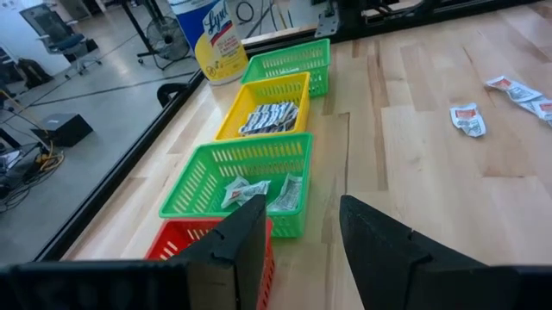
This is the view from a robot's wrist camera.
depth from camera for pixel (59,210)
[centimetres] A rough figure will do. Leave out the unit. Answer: 212
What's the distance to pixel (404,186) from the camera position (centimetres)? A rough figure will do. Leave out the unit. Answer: 30
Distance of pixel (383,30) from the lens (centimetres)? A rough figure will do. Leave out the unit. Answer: 61
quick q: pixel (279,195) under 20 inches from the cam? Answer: Yes.
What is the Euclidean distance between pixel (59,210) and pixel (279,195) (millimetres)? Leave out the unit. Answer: 2485
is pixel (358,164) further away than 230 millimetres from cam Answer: Yes.
